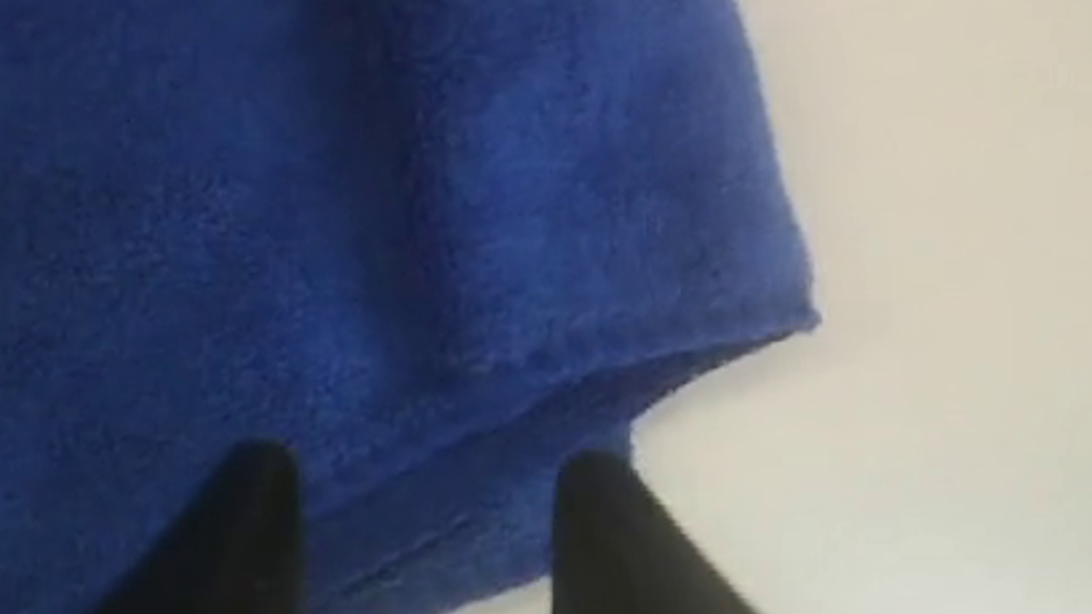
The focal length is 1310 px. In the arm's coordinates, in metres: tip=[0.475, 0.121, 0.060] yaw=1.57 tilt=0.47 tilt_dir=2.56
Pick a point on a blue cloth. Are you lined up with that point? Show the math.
Blue cloth: pixel (148, 41)
Going straight down, the gripper lands at: (337, 477)
Offset right in the image ≈ -0.022 m
Offset up in the image ≈ 0.050 m
Image right, in the arm's axes = (cos(yaw), sin(yaw)) = (cos(1.57), sin(1.57)) = (0.001, 1.000)
Image up, in the arm's axes = (-sin(yaw), cos(yaw)) = (-1.000, 0.001)
Move = offset right × image right + offset up × image up = -0.022 × (0.001, 1.000) + 0.050 × (-1.000, 0.001) = (-0.050, -0.022) m
Goal = tip + move = (0.475, 0.121) + (-0.050, -0.022) = (0.425, 0.099) m
Distance to move = √((-0.050)² + (-0.022)²) = 0.055 m
Lined up (within 0.02 m)? 0.055 ≥ 0.02, so no
